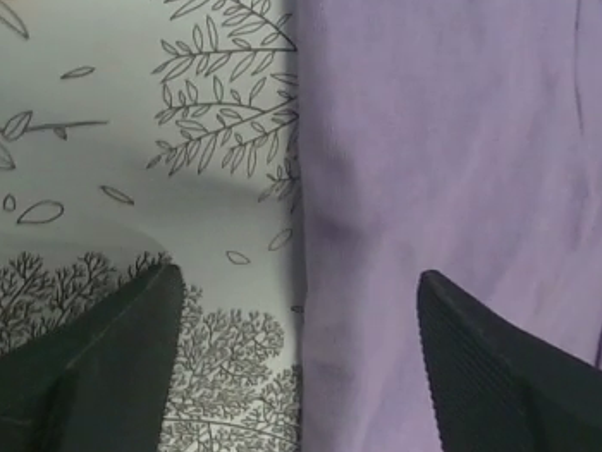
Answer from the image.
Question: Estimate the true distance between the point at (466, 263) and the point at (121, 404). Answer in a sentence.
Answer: That's roughly 13.3 centimetres.

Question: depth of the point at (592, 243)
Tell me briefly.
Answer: Depth: 25.5 centimetres.

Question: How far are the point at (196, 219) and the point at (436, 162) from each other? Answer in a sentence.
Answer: My estimate is 6.6 centimetres.

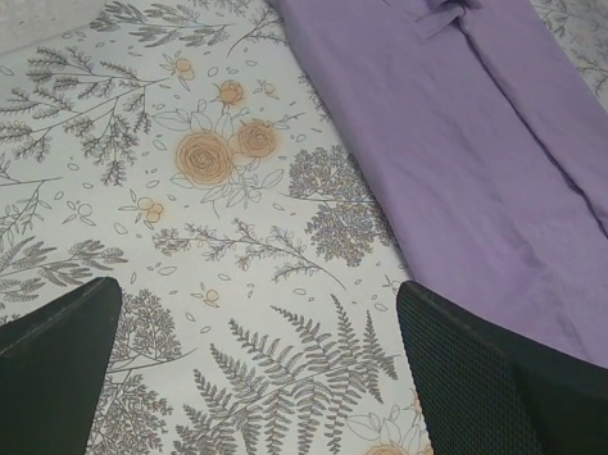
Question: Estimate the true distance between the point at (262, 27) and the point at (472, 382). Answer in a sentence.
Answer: That's roughly 34.2 centimetres.

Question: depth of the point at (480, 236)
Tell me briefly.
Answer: Depth: 39.3 centimetres.

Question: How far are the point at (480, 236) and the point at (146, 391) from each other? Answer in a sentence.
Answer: My estimate is 26.4 centimetres.

